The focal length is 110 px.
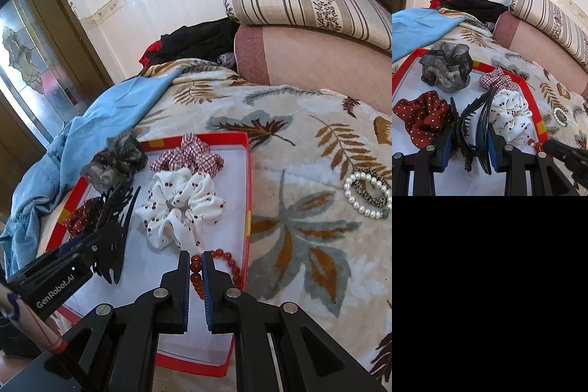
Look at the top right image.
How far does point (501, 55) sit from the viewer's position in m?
0.39

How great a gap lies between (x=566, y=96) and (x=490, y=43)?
43.3 cm

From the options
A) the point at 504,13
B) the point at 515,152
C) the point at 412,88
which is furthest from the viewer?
the point at 504,13

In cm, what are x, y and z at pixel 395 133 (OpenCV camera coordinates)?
(-11.3, 4.5, 9.6)

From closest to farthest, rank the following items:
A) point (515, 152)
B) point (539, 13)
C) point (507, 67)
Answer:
1. point (515, 152)
2. point (507, 67)
3. point (539, 13)

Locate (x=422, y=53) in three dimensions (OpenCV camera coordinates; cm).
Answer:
(-13.6, -9.3, 18.6)

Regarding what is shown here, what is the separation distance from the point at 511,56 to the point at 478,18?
30.0cm

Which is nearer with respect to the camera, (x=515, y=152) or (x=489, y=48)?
(x=515, y=152)

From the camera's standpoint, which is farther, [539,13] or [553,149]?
[539,13]

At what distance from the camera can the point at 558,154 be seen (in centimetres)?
10.8

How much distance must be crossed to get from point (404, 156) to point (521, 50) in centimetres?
60.1

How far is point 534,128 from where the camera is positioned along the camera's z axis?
0.681 feet

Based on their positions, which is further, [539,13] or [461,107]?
[539,13]

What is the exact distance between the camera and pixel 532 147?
0.588 feet

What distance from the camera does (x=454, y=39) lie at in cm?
32.9

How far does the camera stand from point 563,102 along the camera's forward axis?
0.38m

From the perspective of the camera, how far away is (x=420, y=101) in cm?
10.6

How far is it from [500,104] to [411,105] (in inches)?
4.57

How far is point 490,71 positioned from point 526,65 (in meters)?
0.26

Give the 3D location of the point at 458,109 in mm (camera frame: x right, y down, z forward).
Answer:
(-47, 18, 161)

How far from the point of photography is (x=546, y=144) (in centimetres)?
13.1

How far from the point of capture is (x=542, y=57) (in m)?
0.54

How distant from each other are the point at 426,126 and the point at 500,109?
96 millimetres
